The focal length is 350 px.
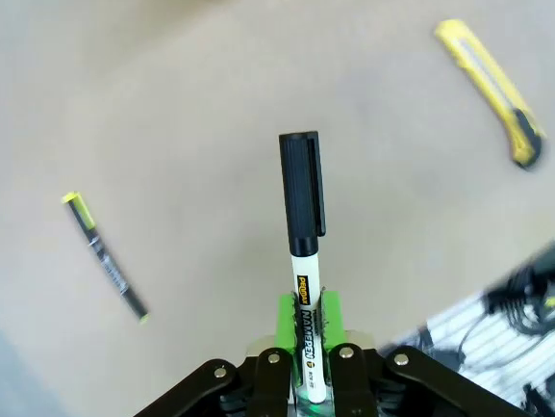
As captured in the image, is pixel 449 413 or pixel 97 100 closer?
pixel 449 413

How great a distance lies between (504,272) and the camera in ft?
0.898

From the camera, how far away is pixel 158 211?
275 mm

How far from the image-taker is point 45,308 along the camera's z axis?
31.2cm

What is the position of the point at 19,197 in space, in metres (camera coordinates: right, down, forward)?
(-0.258, -0.011, 0.280)

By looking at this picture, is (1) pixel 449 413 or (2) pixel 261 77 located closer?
(1) pixel 449 413

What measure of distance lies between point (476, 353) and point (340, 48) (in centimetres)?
49.6

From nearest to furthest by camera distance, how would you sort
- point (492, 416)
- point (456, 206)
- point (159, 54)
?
point (492, 416)
point (159, 54)
point (456, 206)

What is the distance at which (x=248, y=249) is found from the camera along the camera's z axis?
0.279 metres

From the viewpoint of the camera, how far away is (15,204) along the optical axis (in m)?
0.283

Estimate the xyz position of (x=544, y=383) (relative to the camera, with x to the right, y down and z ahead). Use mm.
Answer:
(527, 349, 476)

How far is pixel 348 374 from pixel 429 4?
0.260 meters

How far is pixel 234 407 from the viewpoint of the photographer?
0.095 meters

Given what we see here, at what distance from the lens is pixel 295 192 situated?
0.130 m

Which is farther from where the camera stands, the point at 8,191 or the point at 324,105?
the point at 8,191

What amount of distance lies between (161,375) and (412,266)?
27.1 centimetres

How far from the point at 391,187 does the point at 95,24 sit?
0.279m

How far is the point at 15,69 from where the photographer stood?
24.7 cm

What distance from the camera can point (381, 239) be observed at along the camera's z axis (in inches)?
10.69

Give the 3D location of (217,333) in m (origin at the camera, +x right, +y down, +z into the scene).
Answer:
(-0.055, 0.115, 0.303)

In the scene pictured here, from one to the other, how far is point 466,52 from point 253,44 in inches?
6.41

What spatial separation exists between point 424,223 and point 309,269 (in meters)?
0.168

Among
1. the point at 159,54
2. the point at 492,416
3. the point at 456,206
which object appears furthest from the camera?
the point at 456,206
